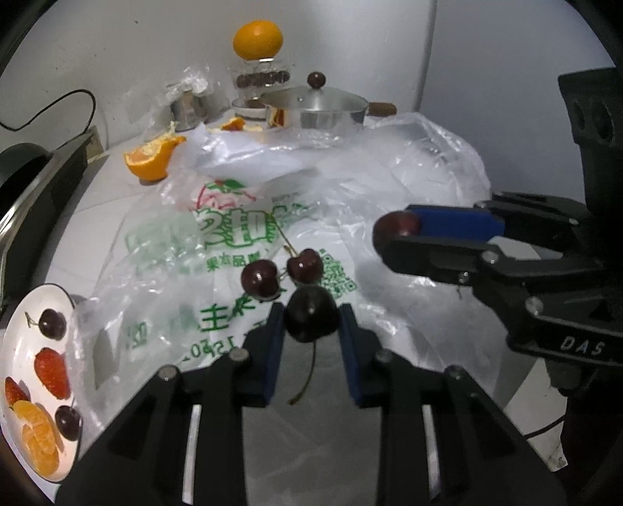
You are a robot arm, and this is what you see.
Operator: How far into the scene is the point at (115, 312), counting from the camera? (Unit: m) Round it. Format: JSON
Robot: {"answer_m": 0.13}
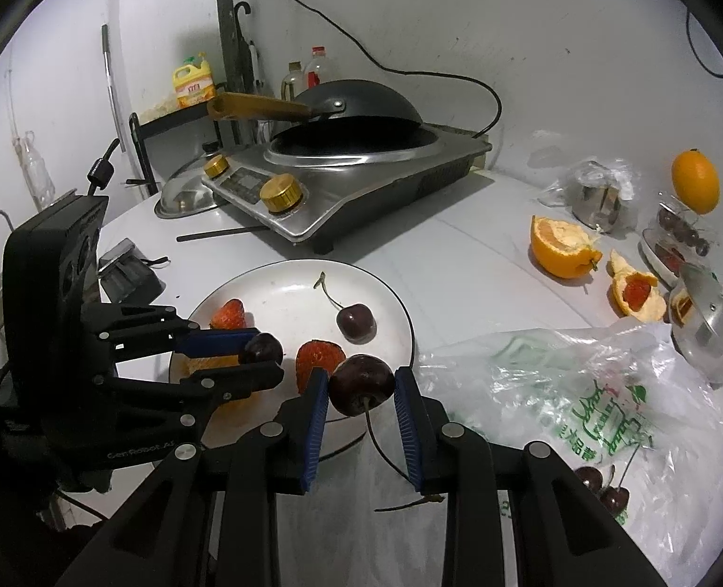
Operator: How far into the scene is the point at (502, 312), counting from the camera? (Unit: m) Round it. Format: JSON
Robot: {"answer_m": 0.25}
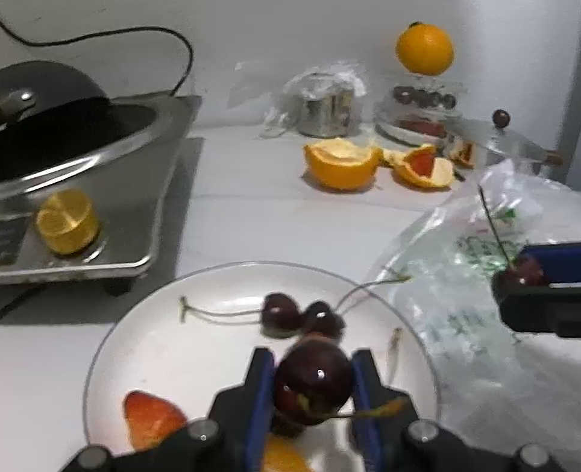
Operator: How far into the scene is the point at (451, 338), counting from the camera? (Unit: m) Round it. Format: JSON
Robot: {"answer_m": 0.23}
